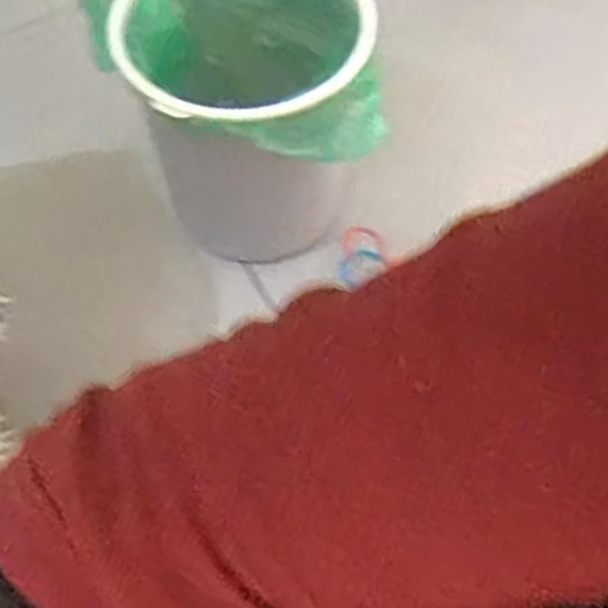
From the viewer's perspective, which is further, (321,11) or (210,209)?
(210,209)

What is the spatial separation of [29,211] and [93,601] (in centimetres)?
76.9

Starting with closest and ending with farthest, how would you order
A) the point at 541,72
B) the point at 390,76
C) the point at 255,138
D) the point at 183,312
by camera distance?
the point at 255,138 < the point at 183,312 < the point at 390,76 < the point at 541,72

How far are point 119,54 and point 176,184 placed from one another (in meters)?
0.22

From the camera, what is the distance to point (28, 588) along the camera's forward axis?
0.20 metres

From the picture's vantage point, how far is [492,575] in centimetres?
17.7

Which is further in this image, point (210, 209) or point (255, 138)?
point (210, 209)

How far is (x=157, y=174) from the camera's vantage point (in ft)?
3.05

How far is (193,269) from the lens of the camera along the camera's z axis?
94.1 centimetres

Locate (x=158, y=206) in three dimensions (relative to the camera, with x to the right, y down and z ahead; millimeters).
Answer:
(-162, -109, 937)

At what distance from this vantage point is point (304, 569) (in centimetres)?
18.7

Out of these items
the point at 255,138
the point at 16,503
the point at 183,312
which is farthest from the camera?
the point at 183,312

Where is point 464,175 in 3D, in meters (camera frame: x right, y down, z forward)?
(0.227, -0.182, 1.208)

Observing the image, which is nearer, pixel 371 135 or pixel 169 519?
pixel 169 519

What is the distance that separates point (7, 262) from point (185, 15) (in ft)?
1.05

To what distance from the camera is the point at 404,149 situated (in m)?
1.18

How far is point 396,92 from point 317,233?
0.30 m

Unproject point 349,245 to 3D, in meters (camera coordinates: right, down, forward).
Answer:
(0.051, -0.065, 0.944)

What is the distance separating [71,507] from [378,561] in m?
0.07

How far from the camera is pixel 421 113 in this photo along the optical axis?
1.16 m

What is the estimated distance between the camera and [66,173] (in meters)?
0.92

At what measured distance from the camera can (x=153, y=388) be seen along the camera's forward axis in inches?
8.29

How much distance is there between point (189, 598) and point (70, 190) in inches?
30.69
